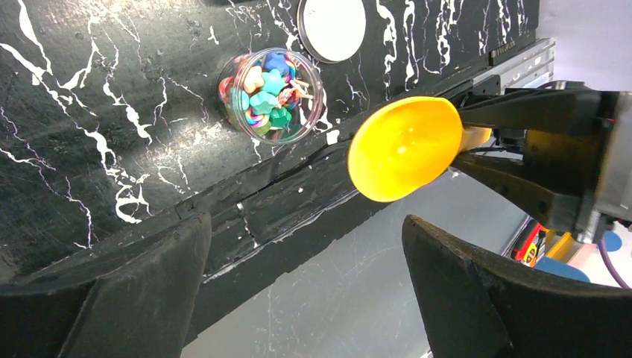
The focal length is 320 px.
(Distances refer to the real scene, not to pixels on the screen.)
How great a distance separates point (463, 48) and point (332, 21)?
25.8 cm

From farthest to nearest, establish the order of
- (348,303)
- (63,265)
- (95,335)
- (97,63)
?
(348,303), (63,265), (97,63), (95,335)

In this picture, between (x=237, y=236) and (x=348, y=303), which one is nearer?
(x=237, y=236)

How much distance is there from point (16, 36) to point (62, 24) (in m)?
0.030

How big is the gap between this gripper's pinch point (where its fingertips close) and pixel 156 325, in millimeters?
73

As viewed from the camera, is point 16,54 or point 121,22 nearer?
point 16,54

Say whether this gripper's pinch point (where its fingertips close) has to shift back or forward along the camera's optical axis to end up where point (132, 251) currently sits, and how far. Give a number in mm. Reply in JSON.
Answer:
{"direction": "back", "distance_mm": 54}

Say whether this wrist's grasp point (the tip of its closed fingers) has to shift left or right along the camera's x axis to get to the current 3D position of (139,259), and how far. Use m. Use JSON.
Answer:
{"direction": "left", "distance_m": 0.046}

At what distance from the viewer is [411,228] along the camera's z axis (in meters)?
0.136

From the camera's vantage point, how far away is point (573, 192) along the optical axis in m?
0.172

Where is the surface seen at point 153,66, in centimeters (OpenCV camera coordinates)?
(-13.4, -9.9, 27.3)

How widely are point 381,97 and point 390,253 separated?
9.69 inches

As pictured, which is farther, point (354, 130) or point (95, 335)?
point (354, 130)

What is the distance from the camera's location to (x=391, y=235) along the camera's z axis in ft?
1.654

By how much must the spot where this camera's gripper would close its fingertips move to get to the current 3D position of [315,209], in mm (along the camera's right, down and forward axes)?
(9, 17, 262)

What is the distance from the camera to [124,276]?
0.080m

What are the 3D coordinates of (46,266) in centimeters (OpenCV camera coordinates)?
(-22.2, 7.1, 26.7)

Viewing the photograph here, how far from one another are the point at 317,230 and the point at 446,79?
30.1 cm

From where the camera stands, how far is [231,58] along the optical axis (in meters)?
0.306

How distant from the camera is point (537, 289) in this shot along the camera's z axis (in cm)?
6.3

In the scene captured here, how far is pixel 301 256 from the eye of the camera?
414 millimetres

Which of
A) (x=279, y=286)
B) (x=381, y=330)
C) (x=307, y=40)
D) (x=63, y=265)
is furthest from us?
(x=381, y=330)

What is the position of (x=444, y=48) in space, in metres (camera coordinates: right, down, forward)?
(0.195, -0.195, 0.465)

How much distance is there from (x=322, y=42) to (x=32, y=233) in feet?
1.036

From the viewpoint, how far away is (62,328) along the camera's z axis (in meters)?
0.061

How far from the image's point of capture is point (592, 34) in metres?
0.568

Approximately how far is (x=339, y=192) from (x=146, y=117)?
0.802 ft
